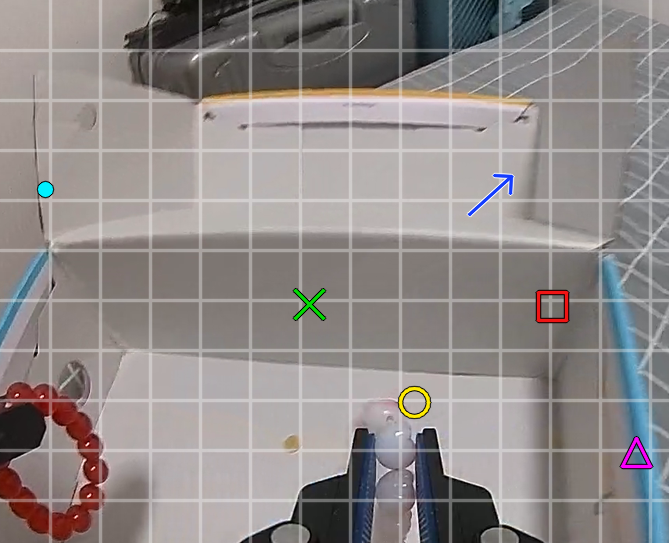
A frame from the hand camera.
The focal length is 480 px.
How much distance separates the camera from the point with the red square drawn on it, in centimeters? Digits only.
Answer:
24.4
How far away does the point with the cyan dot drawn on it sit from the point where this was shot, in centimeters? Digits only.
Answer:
27.8
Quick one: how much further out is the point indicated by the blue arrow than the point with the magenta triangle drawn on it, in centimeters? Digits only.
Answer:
28.7
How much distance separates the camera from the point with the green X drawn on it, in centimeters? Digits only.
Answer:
28.0
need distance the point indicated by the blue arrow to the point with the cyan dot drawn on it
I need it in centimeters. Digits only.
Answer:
39.1
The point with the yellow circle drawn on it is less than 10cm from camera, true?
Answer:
no
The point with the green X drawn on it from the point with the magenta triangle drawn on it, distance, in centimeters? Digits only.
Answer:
19.2
